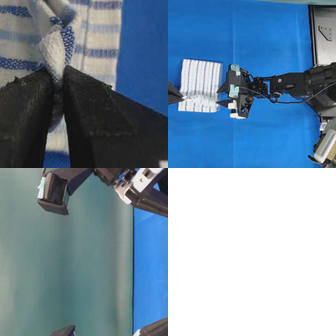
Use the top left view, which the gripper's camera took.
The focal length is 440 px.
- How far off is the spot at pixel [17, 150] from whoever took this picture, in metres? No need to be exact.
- 0.09 metres
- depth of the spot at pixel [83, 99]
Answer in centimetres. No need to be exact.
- 12 centimetres
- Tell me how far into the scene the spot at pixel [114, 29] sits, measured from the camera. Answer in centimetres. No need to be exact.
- 22 centimetres
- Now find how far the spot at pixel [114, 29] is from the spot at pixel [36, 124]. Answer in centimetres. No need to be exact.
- 11 centimetres
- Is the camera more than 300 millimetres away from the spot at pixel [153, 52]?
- no
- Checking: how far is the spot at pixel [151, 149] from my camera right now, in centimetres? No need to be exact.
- 9 centimetres
